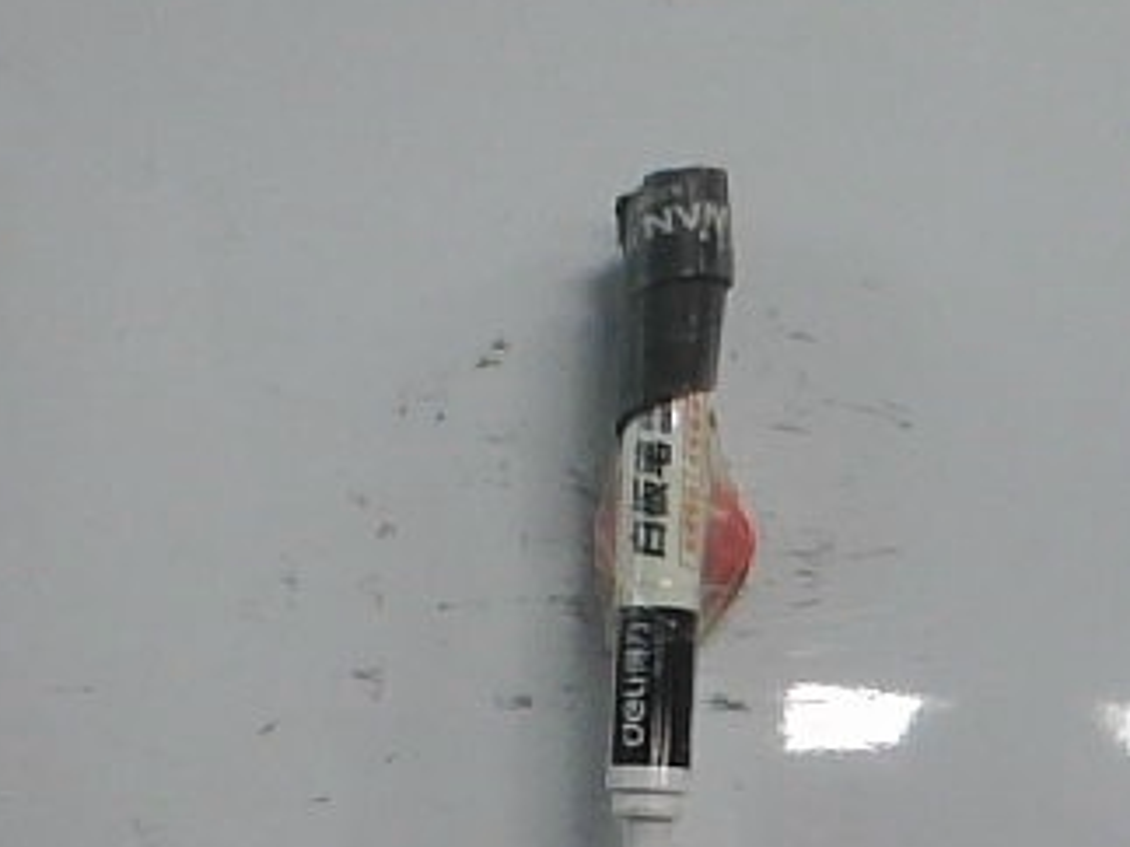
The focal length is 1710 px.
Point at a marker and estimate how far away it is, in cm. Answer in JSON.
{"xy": [673, 225], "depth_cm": 30.3}
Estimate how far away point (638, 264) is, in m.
0.31
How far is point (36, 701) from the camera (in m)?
0.32
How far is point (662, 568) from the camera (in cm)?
29.8
